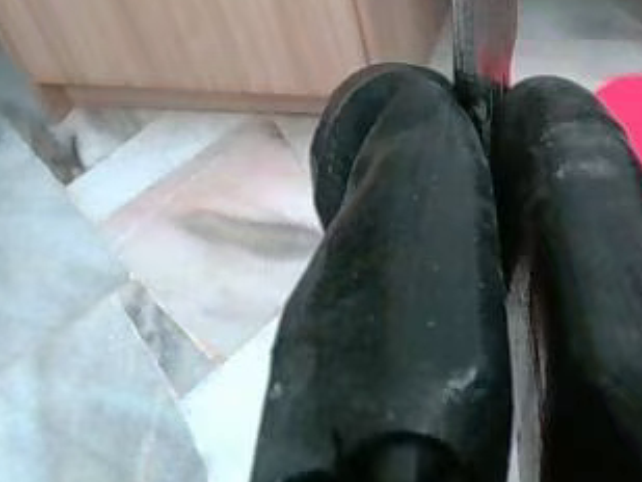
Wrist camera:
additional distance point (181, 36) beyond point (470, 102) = 1037 mm
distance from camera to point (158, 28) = 1128 mm
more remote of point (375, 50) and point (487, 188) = Point (375, 50)
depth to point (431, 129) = 73 mm
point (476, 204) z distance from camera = 65 mm
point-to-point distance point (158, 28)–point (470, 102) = 1099 mm
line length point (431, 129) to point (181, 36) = 1102 mm
